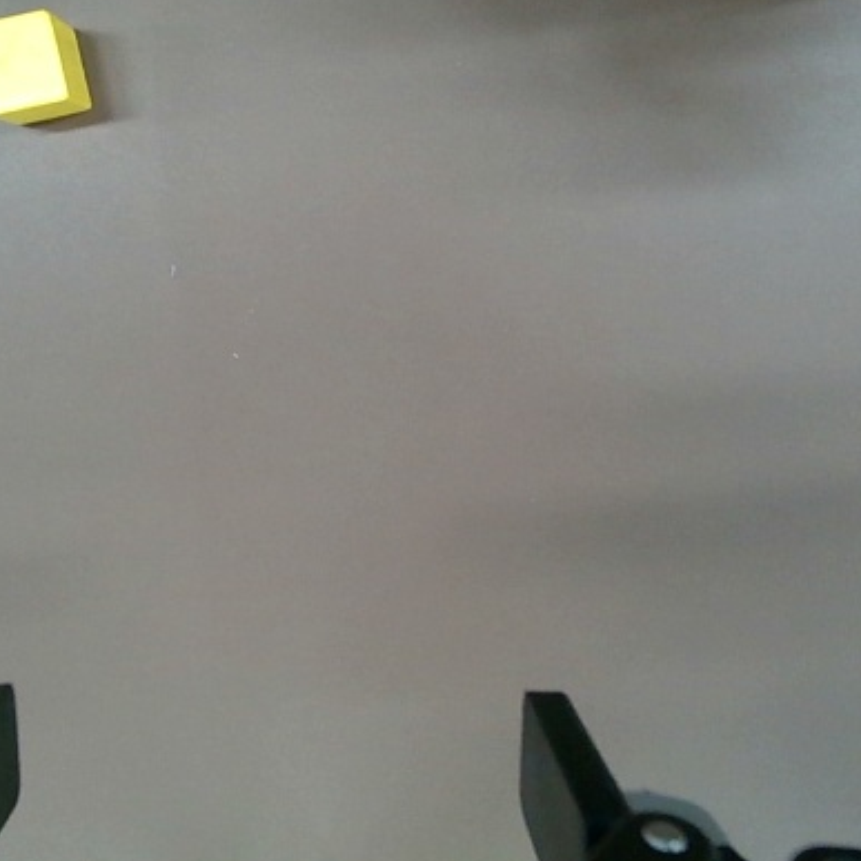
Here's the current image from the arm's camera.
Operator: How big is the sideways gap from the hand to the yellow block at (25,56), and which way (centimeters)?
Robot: left: 15.7 centimeters
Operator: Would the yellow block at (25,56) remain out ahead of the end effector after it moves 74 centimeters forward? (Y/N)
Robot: N
